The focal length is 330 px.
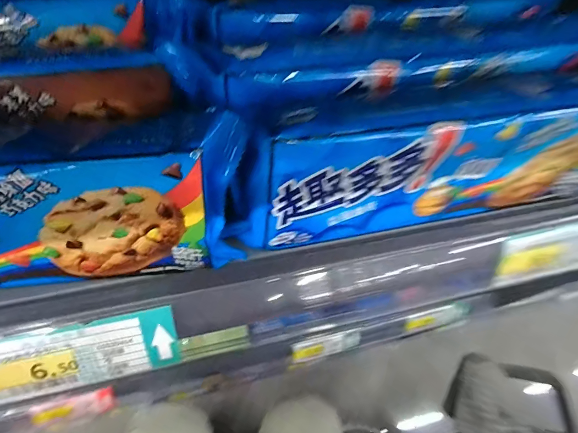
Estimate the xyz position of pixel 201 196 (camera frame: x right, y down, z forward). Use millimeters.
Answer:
(-34, -8, 124)

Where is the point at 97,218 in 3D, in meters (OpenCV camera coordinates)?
(-0.076, 0.001, 0.122)

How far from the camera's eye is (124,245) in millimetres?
137

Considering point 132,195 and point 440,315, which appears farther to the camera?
point 440,315

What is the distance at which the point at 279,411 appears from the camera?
1.583 ft

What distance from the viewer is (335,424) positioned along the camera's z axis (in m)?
0.51

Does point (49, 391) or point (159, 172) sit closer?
point (159, 172)

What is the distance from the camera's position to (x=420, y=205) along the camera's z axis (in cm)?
18.4

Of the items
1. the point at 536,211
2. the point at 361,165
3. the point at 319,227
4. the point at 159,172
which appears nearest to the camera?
the point at 159,172

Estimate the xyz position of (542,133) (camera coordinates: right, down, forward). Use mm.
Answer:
(117, -39, 167)

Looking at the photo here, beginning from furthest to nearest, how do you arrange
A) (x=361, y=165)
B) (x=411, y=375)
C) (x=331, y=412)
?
(x=411, y=375)
(x=331, y=412)
(x=361, y=165)

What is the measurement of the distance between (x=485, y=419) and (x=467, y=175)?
0.52 m

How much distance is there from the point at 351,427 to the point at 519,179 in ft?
2.89

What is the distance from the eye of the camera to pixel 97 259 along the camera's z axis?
139mm

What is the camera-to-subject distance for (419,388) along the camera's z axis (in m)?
0.93

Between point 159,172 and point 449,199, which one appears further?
point 449,199

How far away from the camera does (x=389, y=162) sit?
0.489 feet

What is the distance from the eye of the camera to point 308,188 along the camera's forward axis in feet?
0.48

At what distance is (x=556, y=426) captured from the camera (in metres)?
0.57

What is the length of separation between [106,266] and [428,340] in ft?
3.22

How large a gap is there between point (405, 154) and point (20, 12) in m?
0.19

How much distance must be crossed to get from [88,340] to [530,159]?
0.24m

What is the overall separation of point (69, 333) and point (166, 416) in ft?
1.21
